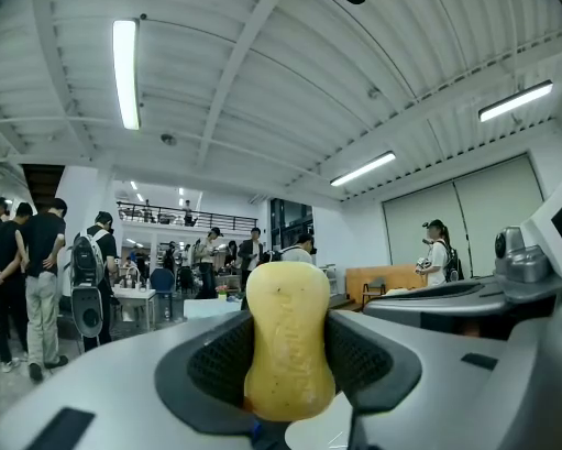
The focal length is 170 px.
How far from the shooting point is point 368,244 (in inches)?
164.98

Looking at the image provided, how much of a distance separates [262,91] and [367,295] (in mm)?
4538

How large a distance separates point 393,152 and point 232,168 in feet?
9.226

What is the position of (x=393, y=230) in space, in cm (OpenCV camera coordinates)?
(290.4, 12.4, 382.1)

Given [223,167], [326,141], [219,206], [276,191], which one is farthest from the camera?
[219,206]

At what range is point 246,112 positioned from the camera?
1.900 meters

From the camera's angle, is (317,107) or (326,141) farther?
(326,141)

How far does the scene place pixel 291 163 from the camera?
3.072m

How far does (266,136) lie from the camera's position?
7.754 ft

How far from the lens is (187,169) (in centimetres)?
275.5

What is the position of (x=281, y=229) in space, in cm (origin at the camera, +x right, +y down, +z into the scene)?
(-0.3, 16.1, 612.9)

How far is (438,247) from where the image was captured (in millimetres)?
1698

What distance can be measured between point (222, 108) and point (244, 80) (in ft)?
1.561

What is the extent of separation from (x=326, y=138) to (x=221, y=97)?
161.0cm

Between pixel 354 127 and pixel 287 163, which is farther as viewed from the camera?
pixel 287 163

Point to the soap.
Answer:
(289, 341)

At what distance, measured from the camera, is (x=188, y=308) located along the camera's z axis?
1552 millimetres

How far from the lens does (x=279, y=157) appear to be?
9.485ft
